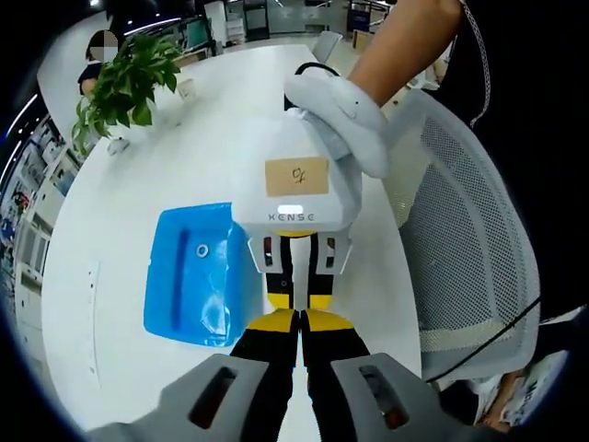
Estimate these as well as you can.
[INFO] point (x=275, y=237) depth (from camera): 15.8 cm.
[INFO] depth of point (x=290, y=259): 17.4 cm.
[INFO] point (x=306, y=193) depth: 7.7 cm.
